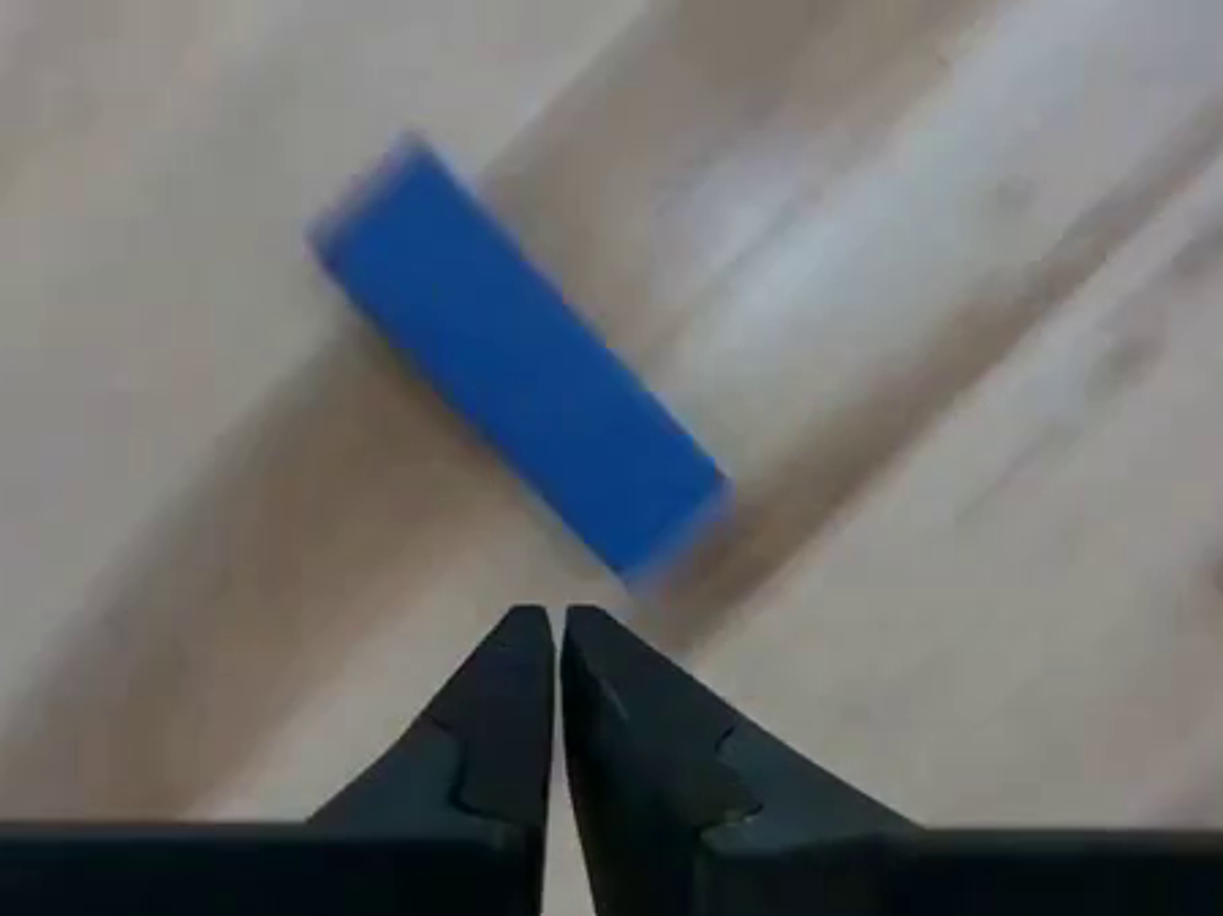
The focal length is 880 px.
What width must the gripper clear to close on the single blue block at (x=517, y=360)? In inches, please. A grasp on the single blue block at (x=517, y=360) requires a jaw opening of about 1.1 in.
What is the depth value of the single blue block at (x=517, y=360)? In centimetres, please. The single blue block at (x=517, y=360) is at a depth of 15.3 cm.
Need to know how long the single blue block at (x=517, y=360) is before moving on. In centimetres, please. The longest side of the single blue block at (x=517, y=360) is approximately 8.7 cm.
